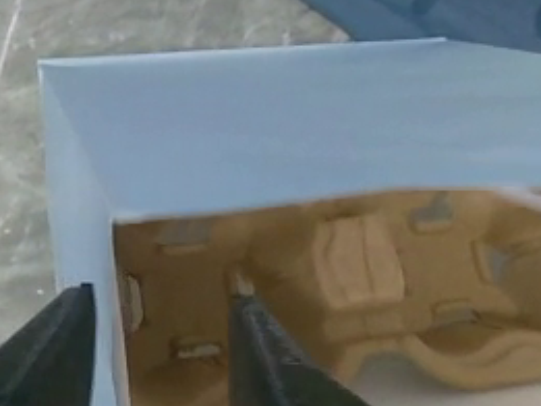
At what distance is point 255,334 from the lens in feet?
0.396

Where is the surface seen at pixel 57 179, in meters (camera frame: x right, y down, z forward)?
(-0.102, -0.011, 0.380)

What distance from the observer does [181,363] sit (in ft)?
0.975

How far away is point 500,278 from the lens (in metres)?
0.354

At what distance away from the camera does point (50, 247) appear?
39.5 cm

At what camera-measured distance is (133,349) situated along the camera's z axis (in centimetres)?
29.7

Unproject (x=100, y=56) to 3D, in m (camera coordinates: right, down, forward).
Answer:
(-0.081, -0.070, 0.381)

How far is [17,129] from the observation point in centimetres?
37.7

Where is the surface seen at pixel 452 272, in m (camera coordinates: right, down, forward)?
(0.077, 0.030, 0.354)

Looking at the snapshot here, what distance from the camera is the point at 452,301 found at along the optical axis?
34.7 cm

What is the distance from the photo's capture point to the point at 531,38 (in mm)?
450

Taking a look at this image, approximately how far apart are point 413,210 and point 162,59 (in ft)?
0.458

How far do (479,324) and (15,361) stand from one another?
25.7 centimetres

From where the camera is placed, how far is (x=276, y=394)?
3.76 inches
